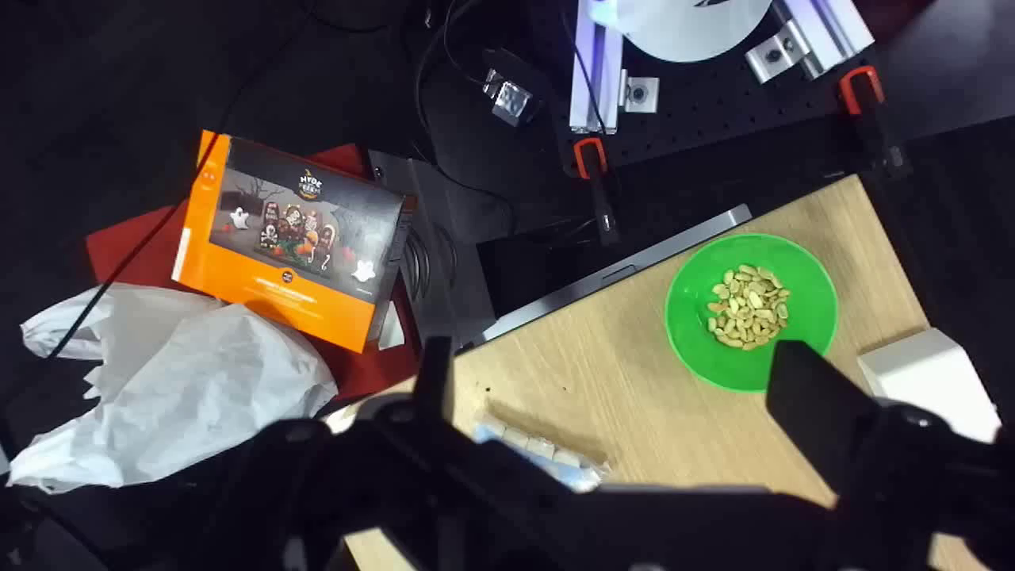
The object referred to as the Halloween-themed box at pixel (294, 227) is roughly 353 mm long.
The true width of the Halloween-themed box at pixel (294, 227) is 250 mm.
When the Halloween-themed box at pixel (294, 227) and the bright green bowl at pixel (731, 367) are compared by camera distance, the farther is the Halloween-themed box.
